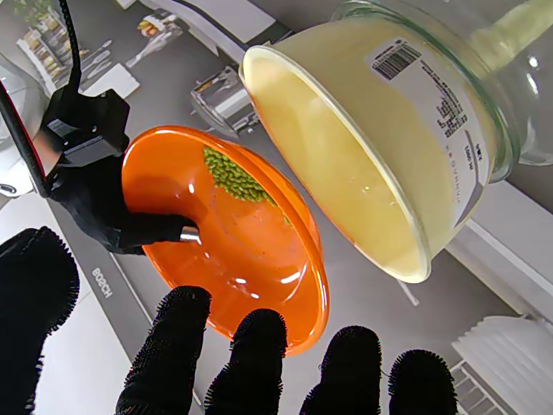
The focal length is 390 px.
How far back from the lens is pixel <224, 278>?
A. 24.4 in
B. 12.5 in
B
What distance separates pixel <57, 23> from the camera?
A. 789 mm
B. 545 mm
A
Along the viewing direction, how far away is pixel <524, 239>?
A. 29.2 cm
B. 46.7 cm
B
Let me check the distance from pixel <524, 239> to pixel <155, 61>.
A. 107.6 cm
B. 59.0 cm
B
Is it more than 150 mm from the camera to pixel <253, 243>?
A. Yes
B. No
A
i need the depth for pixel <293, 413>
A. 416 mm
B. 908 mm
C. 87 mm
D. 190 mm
A
